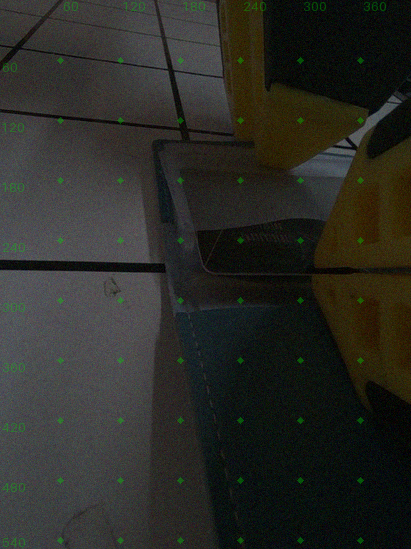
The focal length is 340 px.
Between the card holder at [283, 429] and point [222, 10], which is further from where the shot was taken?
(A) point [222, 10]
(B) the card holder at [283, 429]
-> (A) point [222, 10]
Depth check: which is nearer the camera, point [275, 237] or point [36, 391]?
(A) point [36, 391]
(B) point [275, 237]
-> (A) point [36, 391]
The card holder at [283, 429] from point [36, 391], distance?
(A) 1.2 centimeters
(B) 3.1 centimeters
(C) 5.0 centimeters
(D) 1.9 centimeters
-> (C) 5.0 centimeters
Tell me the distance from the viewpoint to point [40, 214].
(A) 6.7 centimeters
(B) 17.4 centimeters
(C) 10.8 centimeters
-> (C) 10.8 centimeters
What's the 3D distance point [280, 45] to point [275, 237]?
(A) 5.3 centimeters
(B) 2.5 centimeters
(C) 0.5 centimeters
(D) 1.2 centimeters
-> (A) 5.3 centimeters
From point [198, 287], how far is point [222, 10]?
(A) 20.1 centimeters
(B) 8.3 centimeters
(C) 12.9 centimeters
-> (C) 12.9 centimeters
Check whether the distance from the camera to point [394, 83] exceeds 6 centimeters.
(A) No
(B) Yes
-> (B) Yes
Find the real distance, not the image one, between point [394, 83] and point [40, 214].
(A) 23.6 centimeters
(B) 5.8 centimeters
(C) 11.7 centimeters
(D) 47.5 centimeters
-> (C) 11.7 centimeters
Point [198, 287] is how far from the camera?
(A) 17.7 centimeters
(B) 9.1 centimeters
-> (B) 9.1 centimeters
